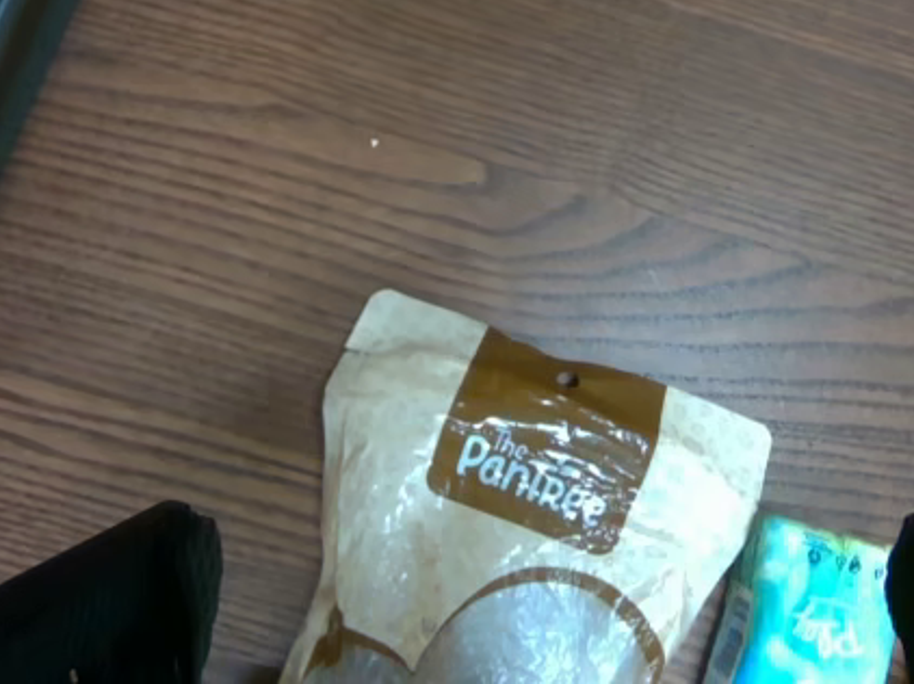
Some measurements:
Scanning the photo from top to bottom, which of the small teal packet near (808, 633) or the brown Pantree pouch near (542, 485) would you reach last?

the small teal packet

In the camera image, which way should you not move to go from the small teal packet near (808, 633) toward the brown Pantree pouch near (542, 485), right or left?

right

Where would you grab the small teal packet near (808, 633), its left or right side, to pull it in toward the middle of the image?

left

